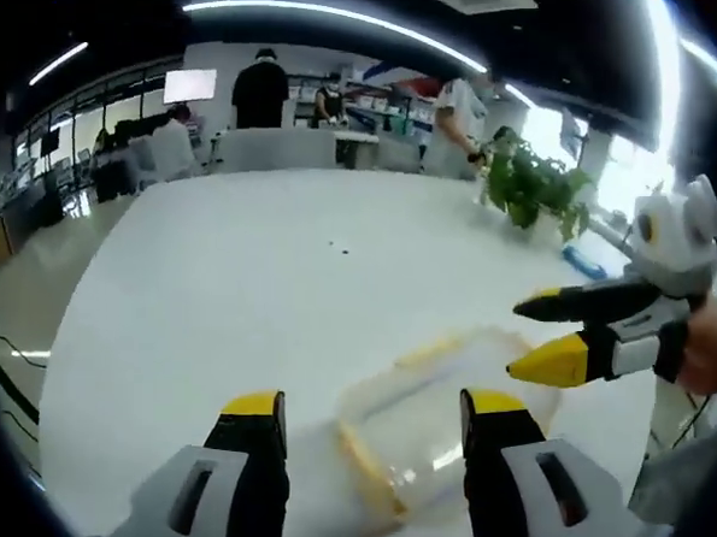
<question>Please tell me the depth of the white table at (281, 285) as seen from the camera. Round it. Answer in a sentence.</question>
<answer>The white table at (281, 285) has a depth from the camera of 33 cm.</answer>
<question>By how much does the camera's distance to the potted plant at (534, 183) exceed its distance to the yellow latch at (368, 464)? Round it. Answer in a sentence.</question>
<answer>The difference in camera distance, the potted plant at (534, 183) minus the yellow latch at (368, 464), is 37 cm.</answer>
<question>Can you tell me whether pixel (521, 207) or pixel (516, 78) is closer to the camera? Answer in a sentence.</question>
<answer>Of pixel (521, 207) and pixel (516, 78), the camera is closer to pixel (521, 207).</answer>
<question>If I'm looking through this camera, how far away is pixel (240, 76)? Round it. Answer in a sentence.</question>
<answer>In this image, the depth of pixel (240, 76) is roughly 148 cm.</answer>
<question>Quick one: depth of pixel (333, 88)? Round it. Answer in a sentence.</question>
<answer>In camera coordinates, pixel (333, 88) has a depth of 340 cm.</answer>
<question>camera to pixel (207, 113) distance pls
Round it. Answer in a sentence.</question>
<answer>The camera's distance to pixel (207, 113) comes out to 307 cm.</answer>
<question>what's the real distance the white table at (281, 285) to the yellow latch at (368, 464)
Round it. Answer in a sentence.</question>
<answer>A straight line from the white table at (281, 285) to the yellow latch at (368, 464) would be 24 cm long.</answer>
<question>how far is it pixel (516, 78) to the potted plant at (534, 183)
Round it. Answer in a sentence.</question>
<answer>The potted plant at (534, 183) lies at a distance from pixel (516, 78) of about 504 cm.</answer>
